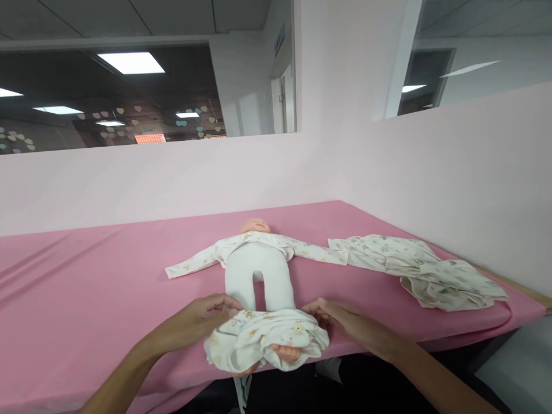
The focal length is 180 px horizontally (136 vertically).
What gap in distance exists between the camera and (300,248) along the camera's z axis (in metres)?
0.556

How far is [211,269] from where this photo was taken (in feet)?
1.688

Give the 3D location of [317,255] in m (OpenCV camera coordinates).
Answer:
(0.114, 0.186, 0.540)

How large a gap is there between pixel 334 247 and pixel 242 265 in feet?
1.039

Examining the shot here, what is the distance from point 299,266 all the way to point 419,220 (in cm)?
96.9

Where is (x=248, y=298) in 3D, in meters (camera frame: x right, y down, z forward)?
(-0.056, 0.238, 0.355)

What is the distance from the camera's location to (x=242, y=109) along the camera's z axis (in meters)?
1.906

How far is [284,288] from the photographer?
1.258 ft

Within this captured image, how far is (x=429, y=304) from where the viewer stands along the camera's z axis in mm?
398

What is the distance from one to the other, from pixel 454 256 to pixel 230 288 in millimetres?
607

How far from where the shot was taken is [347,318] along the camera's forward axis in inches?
11.35

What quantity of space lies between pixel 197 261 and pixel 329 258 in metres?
0.379

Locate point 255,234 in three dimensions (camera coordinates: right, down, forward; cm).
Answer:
(-5.8, 10.1, 50.2)

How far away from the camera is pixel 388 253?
1.788 feet

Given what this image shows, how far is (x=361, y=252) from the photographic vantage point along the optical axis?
0.565 meters

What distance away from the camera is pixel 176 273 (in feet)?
1.614

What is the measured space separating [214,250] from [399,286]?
18.39 inches
